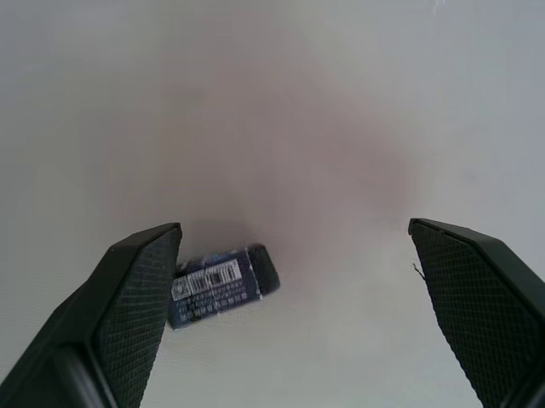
Q1. Guess how far the spot at (205, 109) is from the lens. Round it.
A1. The camera sees the spot at (205, 109) at a depth of 12cm.

Q2. So is the spot at (296, 263) further from the camera than 5cm, would you say?
A2. Yes

Q3. Measure how far the spot at (296, 263) and the spot at (505, 364) are from each other. Round it.
A3. The spot at (296, 263) and the spot at (505, 364) are 6cm apart.

